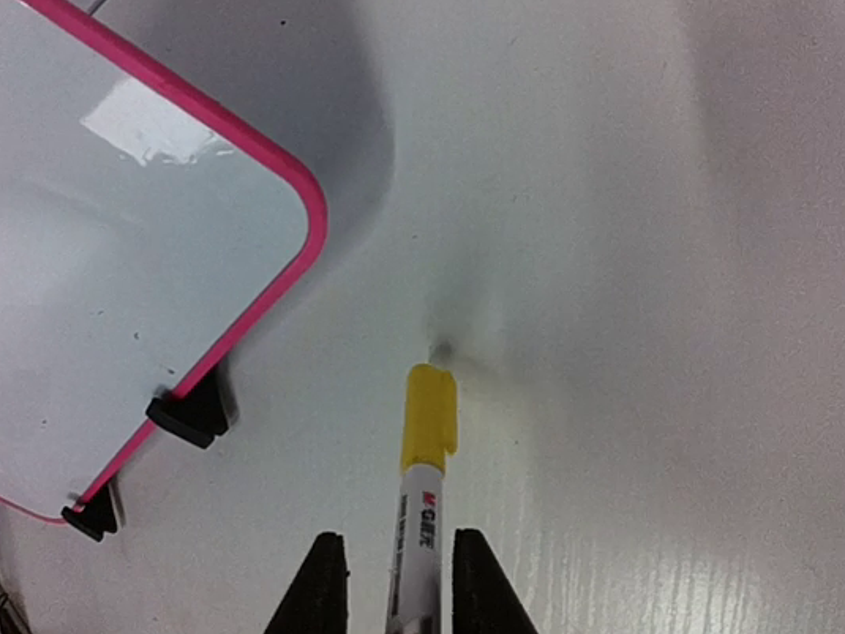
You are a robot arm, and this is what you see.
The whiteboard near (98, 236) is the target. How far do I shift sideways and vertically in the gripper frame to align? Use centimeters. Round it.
left 10 cm, then up 3 cm

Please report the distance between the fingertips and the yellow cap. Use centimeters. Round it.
5 cm

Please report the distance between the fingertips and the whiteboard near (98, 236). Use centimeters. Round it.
13 cm

